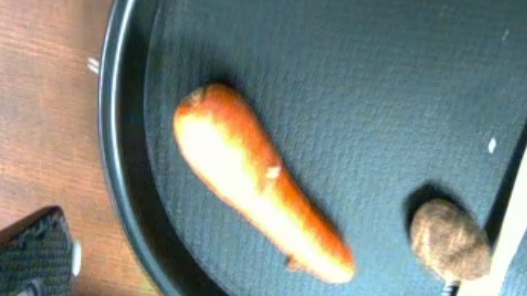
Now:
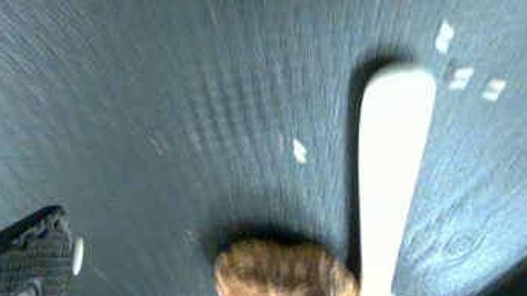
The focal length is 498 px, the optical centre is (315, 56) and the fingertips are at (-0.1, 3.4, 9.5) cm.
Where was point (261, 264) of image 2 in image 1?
[452, 213]
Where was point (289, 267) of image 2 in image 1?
[467, 221]
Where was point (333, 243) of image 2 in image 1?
[479, 221]
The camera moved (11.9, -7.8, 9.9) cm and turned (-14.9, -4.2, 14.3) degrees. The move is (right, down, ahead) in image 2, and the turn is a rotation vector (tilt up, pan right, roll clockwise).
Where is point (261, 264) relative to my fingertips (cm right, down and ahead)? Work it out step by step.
Same point in image 1: (452, 213)
Lens distortion: small
Without the rotation = (452, 213) rotated by (14.9, 4.2, -14.3) degrees = (505, 40)
Parallax in x = 505 − 261 = 244 px
Pixels from centre = 505 − 315 = 190 px
Depth = (focal length × move right − pixels from centre × move ahead) ÷ parallax = (498 × 11.9 − 190 × 9.9) ÷ 244 = (5926.2 − 1881) ÷ 244 = 4045.2 ÷ 244 = 16.6 cm
Right of the camera = (x − centre x) × depth ÷ focal length = (261 − 315) × 16.6 ÷ 498 = -1.8 cm
Down from the camera = (y − centre y) × depth ÷ focal length = (264 − 56) × 16.6 ÷ 498 = 6.9 cm
From the fingertips = (right, down, depth) − fingertips = (-1.8, 6.9, 16.6) − (-0.1, 3.4, 9.5) = (-1.7, 3.5, 7.1) cm
Would closing now pinch that exact spot? no
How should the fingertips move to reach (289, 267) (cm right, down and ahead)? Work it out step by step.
Same point in image 1: (467, 221)
Lens distortion: small
Without the rotation = (467, 221) rotated by (14.9, 4.2, -14.3) degrees = (521, 44)
Parallax in x = 521 − 289 = 232 px
Pixels from centre = 521 − 315 = 206 px
Depth = (focal length × move right − pixels from centre × move ahead) ÷ parallax = (498 × 11.9 − 206 × 9.9) ÷ 232 = (5926.2 − 2039.4) ÷ 232 = 3886.8 ÷ 232 = 16.8 cm
Right of the camera = (x − centre x) × depth ÷ focal length = (289 − 315) × 16.8 ÷ 498 = -0.9 cm
Down from the camera = (y − centre y) × depth ÷ focal length = (267 − 56) × 16.8 ÷ 498 = 7.1 cm
From the fingertips = (right, down, depth) − fingertips = (-0.9, 7.1, 16.8) − (-0.1, 3.4, 9.5) = (-0.8, 3.7, 7.3) cm
Would closing now pinch that exact spot? no
